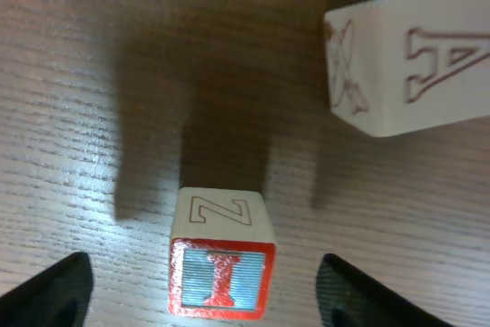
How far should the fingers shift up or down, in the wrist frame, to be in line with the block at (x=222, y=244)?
Nudge it 1.7 cm up.
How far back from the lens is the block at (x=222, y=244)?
About 8.0 cm from the camera.
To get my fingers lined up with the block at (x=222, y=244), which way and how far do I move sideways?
Roughly 0.7 cm to the right for the block at (x=222, y=244).
